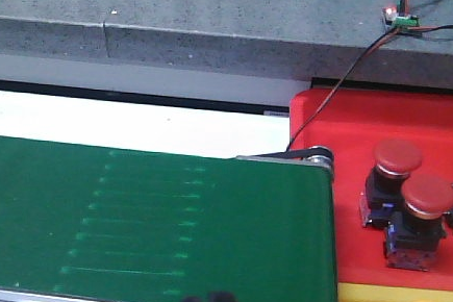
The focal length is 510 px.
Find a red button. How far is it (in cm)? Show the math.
Location: (398, 155)
Opposite edges: (374, 156), (421, 156)
Size in the image = 421 - 374 = 47 px
True size ≈ 3.6 cm
Distance from the camera = focal length × true size / size in the image = 510 × 3.6 / 47 = 39.1 cm
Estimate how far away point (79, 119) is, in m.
0.57
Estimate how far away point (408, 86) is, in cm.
53.8
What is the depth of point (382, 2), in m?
0.57
